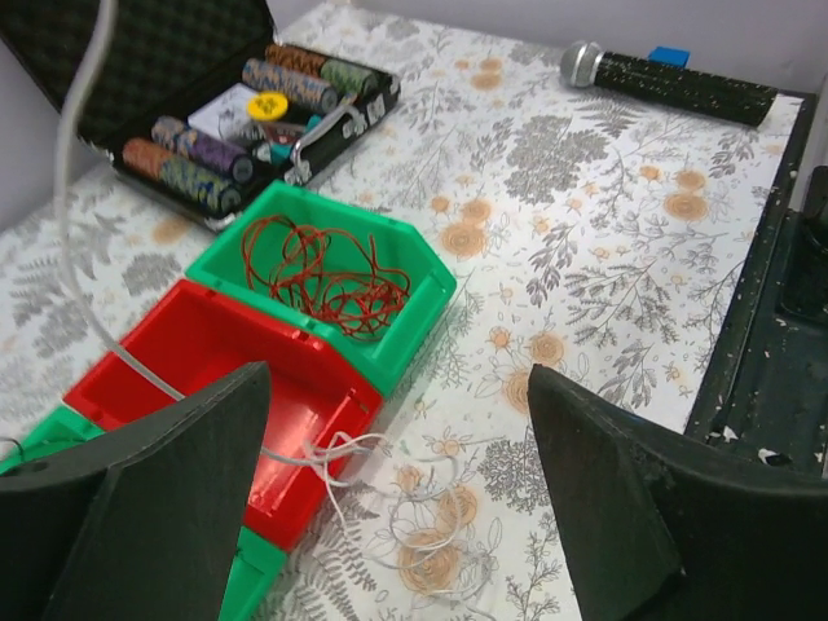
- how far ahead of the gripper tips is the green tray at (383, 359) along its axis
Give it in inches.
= 5
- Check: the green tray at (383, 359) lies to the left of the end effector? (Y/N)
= Y
